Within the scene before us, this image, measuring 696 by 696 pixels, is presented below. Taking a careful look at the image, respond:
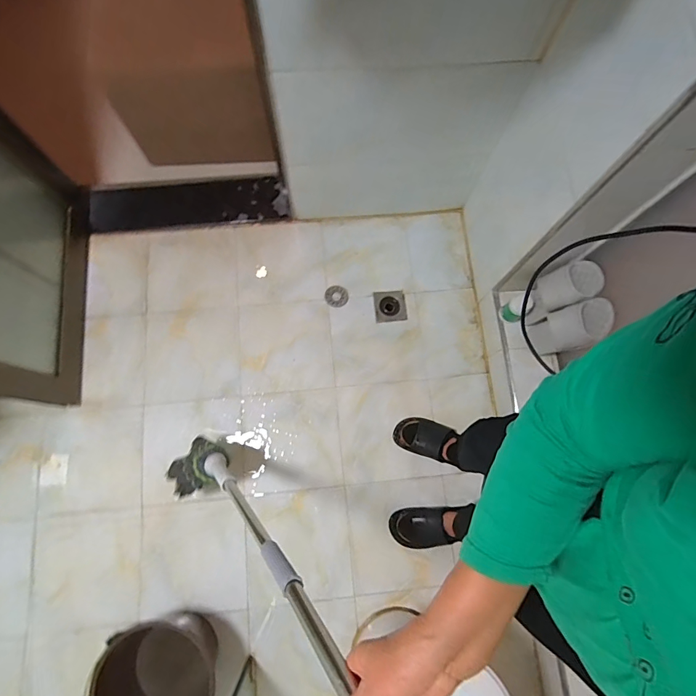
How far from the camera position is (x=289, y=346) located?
1.294 meters

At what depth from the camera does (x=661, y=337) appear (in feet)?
0.771

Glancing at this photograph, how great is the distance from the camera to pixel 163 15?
3.861ft

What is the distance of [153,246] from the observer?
1364 mm

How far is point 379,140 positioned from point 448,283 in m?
0.507

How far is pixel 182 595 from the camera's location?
3.698ft

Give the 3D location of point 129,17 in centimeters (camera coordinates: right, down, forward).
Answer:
(-64.6, -97.5, 119.6)

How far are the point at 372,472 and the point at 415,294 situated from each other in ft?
1.961

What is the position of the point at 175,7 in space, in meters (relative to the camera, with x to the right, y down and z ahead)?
(-0.492, -0.974, 1.158)

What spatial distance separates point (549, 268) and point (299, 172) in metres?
0.753

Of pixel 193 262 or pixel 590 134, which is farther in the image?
pixel 193 262

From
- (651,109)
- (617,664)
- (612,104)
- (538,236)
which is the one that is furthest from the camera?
(538,236)

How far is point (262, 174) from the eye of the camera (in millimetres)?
1468

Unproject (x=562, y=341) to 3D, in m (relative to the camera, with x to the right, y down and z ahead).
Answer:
(0.532, -0.016, 1.008)

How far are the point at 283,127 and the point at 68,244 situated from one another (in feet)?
2.695

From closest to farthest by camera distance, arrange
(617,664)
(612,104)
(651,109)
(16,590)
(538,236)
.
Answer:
(617,664) → (651,109) → (612,104) → (538,236) → (16,590)

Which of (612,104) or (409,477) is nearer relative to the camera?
(612,104)

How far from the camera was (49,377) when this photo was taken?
3.740 feet

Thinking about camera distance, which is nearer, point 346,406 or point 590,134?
point 590,134

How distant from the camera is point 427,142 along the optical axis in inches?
45.01

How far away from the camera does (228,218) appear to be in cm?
140.4

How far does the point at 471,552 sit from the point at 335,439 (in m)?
0.908

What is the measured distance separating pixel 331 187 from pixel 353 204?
0.106 metres
